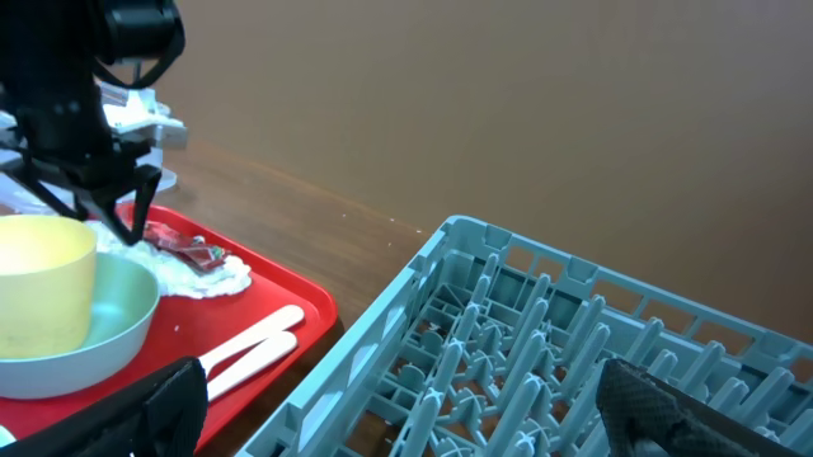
the green bowl seen at (55, 375) depth along approach from fingertips (cm): 11
the white napkin seen at (226, 279) left/right from fingers (cm; positive means left): +17
tool tip to the yellow cup along axis (cm): 18
the white napkin seen at (226, 279) forward offset from fingertips along the tool axis (cm): 27
the yellow cup lateral offset from jaws (cm; positive means left): +25
the green bowl seen at (55, 375) L/R of the jaws: left
